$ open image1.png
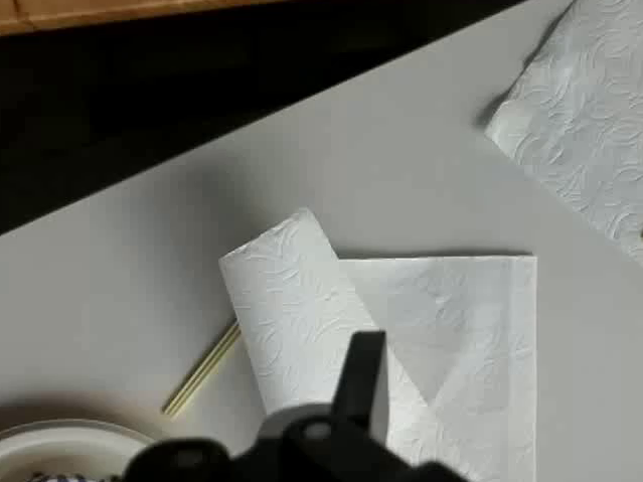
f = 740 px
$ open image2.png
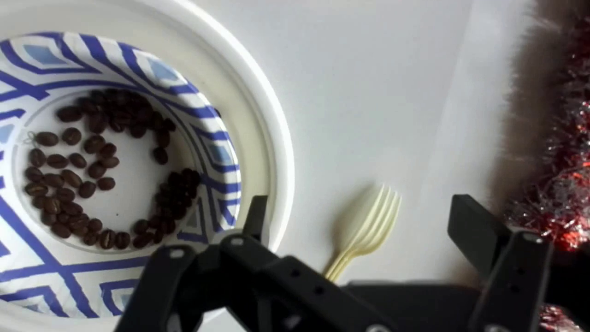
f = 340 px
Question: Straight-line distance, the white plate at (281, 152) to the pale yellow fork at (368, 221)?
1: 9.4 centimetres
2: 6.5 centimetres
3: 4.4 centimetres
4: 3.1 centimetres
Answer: 1: 9.4 centimetres

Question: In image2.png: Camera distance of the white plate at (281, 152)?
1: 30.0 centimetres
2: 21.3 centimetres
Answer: 2: 21.3 centimetres

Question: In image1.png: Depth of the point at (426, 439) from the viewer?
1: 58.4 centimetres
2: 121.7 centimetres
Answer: 1: 58.4 centimetres

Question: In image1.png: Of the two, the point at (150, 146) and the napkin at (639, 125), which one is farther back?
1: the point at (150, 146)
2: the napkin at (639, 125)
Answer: 1: the point at (150, 146)

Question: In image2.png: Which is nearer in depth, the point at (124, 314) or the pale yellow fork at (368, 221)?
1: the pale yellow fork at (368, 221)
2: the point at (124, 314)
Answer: 2: the point at (124, 314)

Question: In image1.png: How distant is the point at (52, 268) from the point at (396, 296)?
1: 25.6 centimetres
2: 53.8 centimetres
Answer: 1: 25.6 centimetres

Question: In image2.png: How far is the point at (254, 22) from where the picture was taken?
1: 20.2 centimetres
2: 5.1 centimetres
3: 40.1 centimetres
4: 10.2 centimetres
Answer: 1: 20.2 centimetres

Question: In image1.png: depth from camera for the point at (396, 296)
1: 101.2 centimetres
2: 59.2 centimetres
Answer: 2: 59.2 centimetres

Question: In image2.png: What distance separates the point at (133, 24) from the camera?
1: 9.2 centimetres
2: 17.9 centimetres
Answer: 2: 17.9 centimetres

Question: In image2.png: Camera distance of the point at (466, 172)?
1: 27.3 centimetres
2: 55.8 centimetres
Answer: 1: 27.3 centimetres

